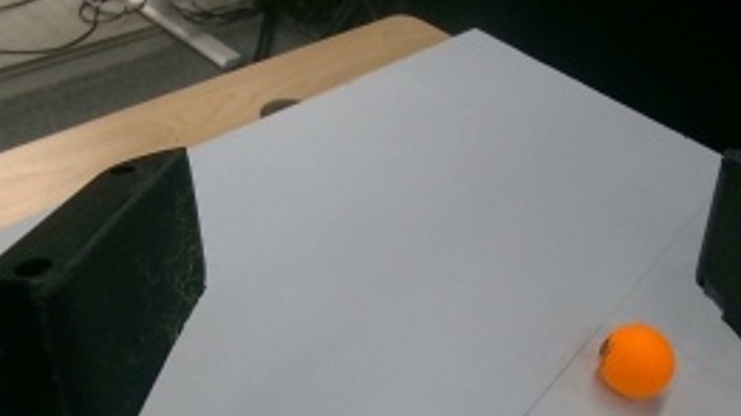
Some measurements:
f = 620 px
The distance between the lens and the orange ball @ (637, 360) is 32.5 cm.
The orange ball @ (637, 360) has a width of 4.2 cm.
